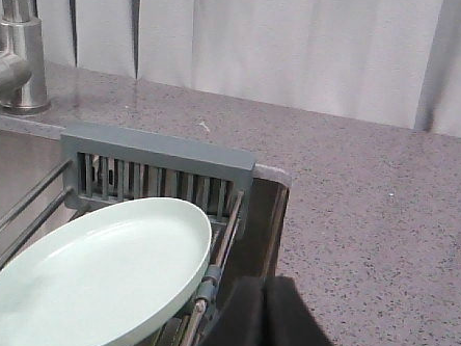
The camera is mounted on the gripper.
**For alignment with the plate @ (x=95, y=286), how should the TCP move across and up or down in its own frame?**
left: 13.5 centimetres and down: 15.2 centimetres

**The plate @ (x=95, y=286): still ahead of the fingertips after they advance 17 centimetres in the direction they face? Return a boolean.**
true

